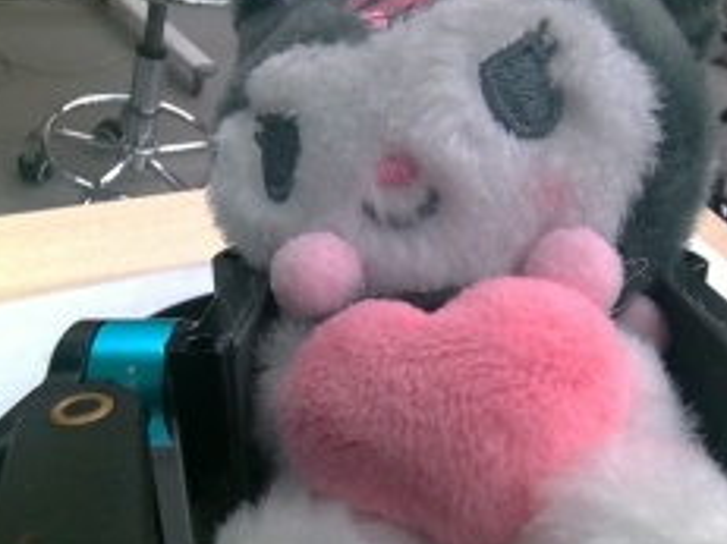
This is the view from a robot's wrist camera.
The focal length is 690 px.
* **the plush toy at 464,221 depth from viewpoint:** 9 cm
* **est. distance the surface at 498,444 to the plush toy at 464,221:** 3 cm
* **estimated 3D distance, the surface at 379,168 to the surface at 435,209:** 1 cm
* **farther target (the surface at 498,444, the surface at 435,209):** The surface at 435,209
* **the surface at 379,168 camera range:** 9 cm
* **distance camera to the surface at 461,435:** 7 cm
